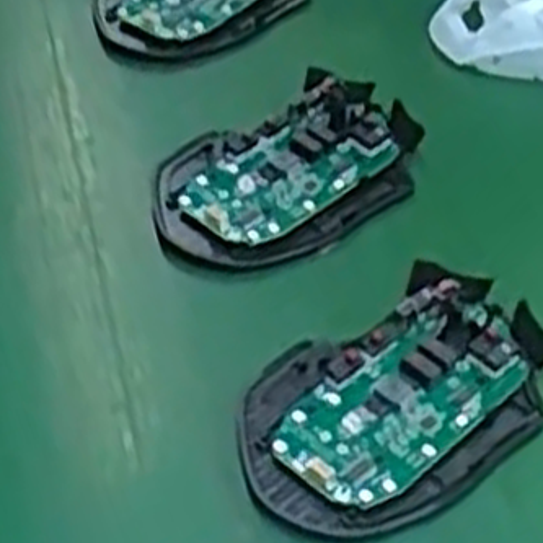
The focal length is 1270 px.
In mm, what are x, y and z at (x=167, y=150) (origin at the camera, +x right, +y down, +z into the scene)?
(-42, -48, 507)

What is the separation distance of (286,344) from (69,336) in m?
0.076

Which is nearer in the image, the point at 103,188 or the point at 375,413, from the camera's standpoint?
the point at 375,413

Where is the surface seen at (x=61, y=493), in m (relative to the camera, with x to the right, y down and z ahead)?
(-0.064, 0.067, 0.388)

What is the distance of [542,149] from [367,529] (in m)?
0.268

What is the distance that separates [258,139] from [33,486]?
176 millimetres

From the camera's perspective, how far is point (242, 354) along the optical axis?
42.8 cm

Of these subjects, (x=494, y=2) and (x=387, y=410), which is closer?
(x=387, y=410)

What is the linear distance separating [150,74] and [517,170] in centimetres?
17.5

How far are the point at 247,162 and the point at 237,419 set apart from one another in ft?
0.407

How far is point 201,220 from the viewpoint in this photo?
475 mm

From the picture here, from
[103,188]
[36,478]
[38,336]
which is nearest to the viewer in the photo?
[36,478]

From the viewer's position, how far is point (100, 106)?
54.0 cm

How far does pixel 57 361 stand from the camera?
0.434 meters

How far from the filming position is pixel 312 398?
0.410 metres

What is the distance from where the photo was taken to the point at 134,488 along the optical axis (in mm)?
389

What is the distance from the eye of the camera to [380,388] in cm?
41.2

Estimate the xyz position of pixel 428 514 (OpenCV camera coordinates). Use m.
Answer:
(0.048, 0.074, 0.387)

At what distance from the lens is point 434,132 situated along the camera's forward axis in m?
0.573

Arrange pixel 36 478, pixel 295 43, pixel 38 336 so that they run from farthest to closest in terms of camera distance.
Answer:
pixel 295 43 > pixel 38 336 > pixel 36 478

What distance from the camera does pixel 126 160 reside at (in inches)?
19.82

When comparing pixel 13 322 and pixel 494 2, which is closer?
pixel 13 322
